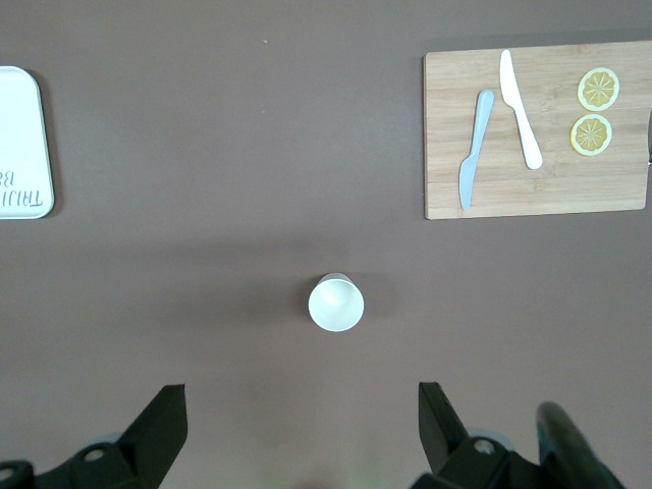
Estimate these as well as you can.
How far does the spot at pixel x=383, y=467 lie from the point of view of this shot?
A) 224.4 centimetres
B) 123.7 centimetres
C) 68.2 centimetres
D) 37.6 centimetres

C) 68.2 centimetres

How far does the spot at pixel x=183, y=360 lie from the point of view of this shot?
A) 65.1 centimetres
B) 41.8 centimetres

A) 65.1 centimetres

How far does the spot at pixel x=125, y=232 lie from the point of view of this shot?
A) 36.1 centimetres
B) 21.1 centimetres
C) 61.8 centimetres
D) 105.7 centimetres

C) 61.8 centimetres

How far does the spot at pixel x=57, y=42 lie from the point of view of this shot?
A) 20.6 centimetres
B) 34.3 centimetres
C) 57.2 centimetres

C) 57.2 centimetres

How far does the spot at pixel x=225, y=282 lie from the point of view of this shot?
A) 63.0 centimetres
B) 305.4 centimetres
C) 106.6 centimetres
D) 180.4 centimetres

A) 63.0 centimetres

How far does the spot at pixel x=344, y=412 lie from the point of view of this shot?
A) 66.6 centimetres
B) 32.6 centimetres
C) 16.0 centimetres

A) 66.6 centimetres

